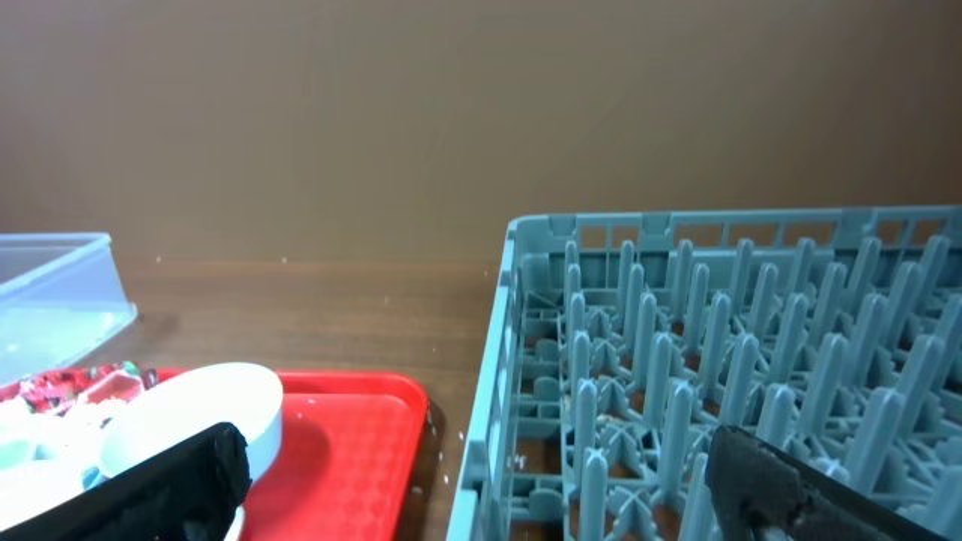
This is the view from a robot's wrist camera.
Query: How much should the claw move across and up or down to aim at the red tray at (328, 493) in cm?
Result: left: 10.3cm, then down: 20.9cm
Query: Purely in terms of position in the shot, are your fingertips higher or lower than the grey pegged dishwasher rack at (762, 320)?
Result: lower
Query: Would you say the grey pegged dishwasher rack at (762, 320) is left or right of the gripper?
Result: right
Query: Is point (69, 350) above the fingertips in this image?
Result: yes
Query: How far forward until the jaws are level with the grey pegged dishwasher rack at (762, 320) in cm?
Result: 28.8cm
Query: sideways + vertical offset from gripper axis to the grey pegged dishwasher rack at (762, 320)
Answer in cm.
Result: right: 24.3cm, then down: 14.1cm
